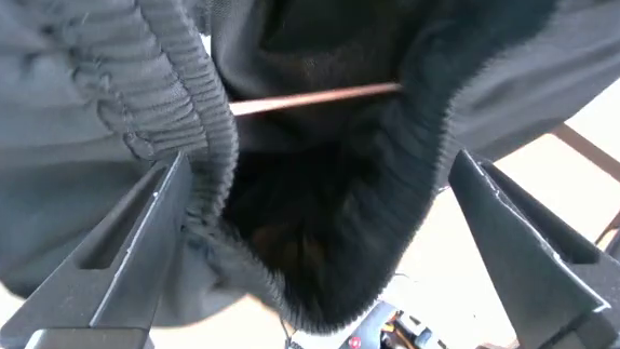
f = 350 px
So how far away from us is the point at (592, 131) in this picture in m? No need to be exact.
1.4 m.
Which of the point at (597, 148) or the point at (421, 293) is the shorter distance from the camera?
The point at (421, 293).
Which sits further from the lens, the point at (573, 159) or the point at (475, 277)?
The point at (573, 159).
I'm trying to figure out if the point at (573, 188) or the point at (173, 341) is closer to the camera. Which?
The point at (173, 341).
